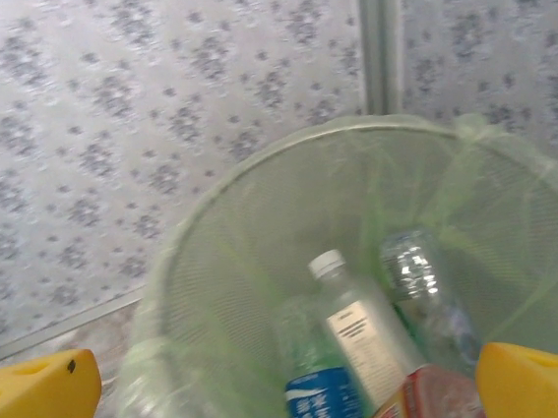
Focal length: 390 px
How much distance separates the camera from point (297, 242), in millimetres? about 383 millimetres
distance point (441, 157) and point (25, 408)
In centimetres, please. about 29.4 centimetres
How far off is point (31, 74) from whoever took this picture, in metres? about 0.391 metres
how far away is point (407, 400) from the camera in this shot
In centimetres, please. about 22.6 centimetres
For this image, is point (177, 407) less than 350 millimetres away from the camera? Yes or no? yes
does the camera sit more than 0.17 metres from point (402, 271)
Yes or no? yes
